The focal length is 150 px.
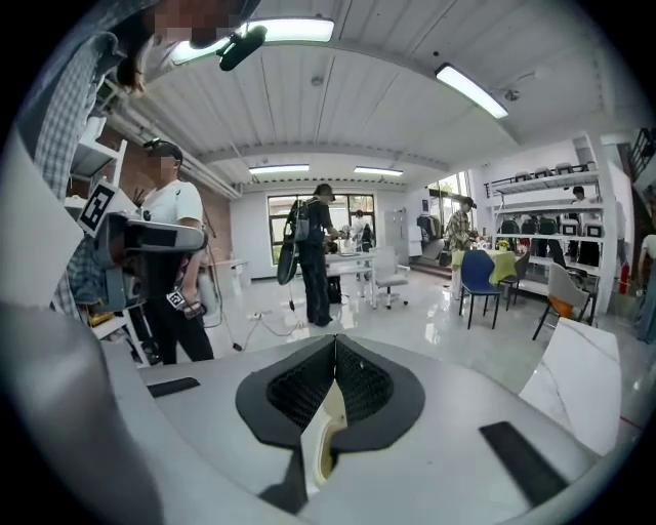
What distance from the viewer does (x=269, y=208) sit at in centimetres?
421.1

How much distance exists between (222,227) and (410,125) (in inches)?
184.25

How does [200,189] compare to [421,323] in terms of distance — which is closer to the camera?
[421,323]

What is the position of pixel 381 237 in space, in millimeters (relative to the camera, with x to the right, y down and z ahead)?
(1423, -739, 4614)

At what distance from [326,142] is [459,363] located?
11.594 ft

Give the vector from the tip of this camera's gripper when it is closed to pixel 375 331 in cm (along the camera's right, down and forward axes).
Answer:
(43.9, 70.1, 144.8)

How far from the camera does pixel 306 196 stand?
4.34m

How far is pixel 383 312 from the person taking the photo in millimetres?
1977

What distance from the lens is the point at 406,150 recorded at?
102.17 inches

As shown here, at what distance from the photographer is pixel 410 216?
4811 mm

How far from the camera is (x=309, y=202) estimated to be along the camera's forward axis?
1507 mm

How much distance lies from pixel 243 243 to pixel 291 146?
303.1cm

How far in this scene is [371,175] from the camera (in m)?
4.04

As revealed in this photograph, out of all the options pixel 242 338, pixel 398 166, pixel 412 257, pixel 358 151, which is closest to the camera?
pixel 242 338

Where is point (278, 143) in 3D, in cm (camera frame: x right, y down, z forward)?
(-101.9, -211.7, 228.2)

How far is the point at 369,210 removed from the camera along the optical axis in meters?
4.58

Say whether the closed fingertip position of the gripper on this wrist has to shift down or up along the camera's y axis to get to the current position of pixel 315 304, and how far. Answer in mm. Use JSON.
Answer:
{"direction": "down", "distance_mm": 429}

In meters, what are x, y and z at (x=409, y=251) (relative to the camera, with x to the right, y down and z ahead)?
(2.404, -0.317, 4.751)

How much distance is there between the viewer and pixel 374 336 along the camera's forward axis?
1.47 meters

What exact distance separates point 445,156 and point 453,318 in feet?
11.12

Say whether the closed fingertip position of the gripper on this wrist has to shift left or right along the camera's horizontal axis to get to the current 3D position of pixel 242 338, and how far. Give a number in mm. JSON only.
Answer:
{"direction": "left", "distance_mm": 1038}

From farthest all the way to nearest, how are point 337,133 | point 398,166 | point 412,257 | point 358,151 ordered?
1. point 412,257
2. point 398,166
3. point 358,151
4. point 337,133

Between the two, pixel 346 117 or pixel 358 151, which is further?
pixel 358 151

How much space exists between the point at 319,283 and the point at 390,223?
12.103 feet

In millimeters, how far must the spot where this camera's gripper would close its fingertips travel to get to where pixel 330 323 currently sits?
1844

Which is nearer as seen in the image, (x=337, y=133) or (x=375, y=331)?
(x=375, y=331)

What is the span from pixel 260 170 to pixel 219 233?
6.412 feet
